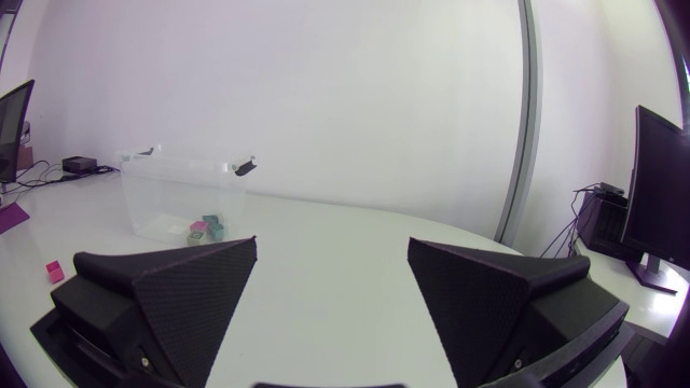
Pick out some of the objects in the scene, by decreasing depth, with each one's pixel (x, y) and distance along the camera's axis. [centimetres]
- teal cube: [217, 232], 40.5 cm
- green cube: [196, 237], 40.1 cm
- pink cube: [197, 225], 39.3 cm
- clear plastic bin: [164, 195], 36.6 cm

